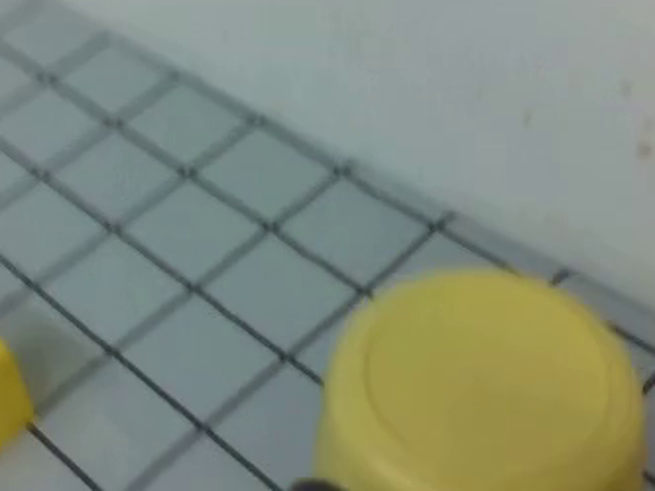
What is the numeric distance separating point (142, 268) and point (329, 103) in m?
0.091

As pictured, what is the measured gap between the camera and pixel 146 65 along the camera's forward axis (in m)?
0.482

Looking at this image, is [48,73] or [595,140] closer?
[595,140]

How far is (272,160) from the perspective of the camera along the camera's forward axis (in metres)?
0.444

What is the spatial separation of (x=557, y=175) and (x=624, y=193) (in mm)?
23

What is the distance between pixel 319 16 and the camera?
40.4 cm

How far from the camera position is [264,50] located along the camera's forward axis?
43.7 cm

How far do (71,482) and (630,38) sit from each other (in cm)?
20.1

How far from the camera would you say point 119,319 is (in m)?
0.392

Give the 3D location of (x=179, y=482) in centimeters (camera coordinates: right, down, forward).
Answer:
(-4.4, 7.0, 35.0)

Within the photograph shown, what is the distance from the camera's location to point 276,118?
0.459 m

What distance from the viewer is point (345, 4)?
39.1 cm

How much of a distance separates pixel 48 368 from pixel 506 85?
0.555 ft

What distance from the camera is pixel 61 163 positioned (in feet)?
1.459

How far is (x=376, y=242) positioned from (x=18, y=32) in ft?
0.646

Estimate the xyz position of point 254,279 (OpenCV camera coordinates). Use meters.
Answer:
(-0.025, 0.012, 0.406)

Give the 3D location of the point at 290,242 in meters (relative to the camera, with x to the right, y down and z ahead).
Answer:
(-0.013, -0.001, 0.419)

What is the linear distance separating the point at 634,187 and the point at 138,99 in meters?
0.202

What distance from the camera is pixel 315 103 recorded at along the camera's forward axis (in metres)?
0.436

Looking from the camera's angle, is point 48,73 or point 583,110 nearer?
point 583,110
